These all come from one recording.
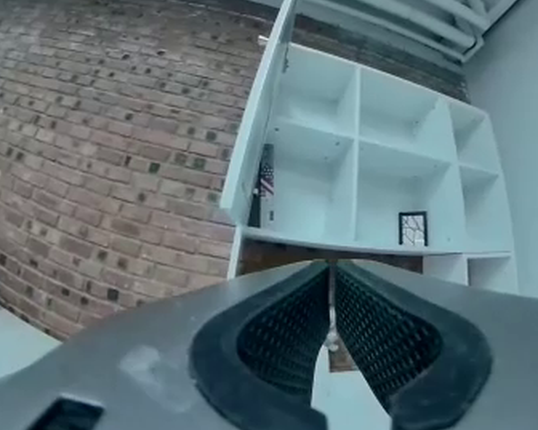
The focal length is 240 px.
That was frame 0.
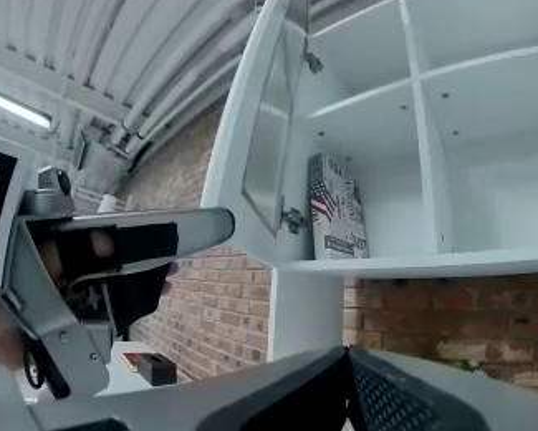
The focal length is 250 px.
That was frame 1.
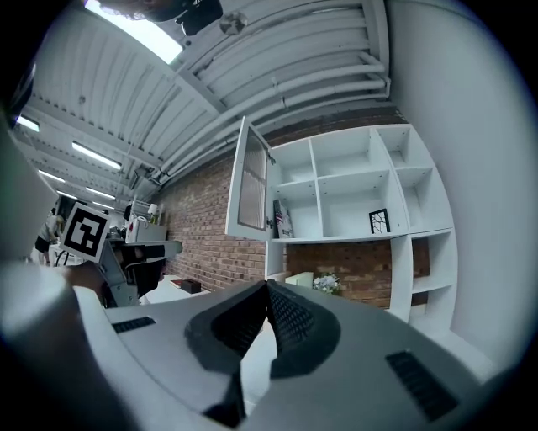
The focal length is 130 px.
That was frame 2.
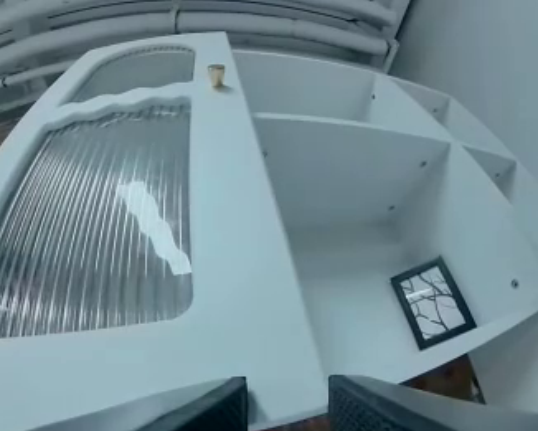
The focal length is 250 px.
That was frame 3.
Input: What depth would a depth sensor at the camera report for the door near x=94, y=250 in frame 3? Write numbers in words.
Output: Fourteen centimetres
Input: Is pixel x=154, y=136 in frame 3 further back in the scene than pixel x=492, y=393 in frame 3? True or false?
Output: False
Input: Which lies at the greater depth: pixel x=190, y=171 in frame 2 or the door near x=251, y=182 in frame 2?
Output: Pixel x=190, y=171 in frame 2
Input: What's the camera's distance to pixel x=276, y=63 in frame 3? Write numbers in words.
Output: Fifty-five centimetres
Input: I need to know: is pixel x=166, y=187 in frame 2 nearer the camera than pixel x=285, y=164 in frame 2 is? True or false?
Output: False
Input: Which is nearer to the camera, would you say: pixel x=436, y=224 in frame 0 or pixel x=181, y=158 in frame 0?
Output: Pixel x=436, y=224 in frame 0
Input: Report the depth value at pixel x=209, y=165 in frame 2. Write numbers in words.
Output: One hundred seventy-six centimetres
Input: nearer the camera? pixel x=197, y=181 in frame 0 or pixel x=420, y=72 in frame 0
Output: Pixel x=197, y=181 in frame 0
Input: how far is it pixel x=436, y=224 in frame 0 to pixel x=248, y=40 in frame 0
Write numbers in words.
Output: One hundred twenty-two centimetres
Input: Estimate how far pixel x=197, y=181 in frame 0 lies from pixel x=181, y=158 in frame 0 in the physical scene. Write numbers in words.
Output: Eleven centimetres
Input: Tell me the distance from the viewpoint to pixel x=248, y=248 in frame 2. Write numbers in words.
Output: One hundred six centimetres
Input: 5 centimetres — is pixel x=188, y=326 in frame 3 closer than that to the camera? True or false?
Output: False
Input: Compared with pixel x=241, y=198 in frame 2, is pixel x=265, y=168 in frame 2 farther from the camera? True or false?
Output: True
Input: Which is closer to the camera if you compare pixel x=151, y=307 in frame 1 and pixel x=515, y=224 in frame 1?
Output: Pixel x=151, y=307 in frame 1
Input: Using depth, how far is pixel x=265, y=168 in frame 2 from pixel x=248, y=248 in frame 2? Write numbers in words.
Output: Sixty-eight centimetres
